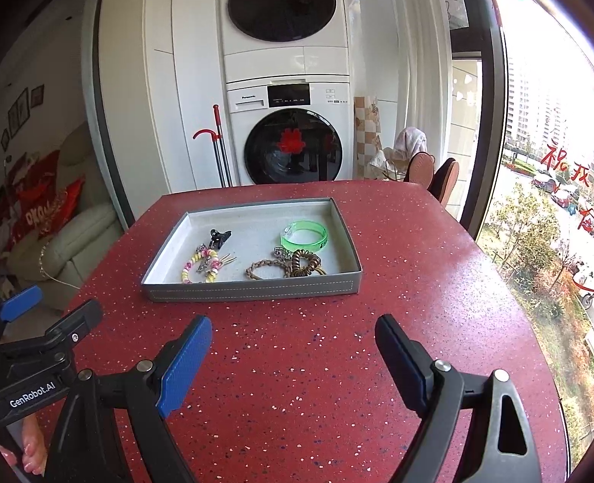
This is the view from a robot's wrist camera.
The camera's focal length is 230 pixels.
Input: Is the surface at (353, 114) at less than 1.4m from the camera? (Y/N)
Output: Y.
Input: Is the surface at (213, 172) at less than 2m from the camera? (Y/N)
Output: Y.
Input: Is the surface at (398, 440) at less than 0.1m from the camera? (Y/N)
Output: N.
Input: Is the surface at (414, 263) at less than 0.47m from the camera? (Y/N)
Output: Y.
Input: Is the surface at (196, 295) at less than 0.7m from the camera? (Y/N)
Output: Y.
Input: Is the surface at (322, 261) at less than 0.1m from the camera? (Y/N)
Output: N.
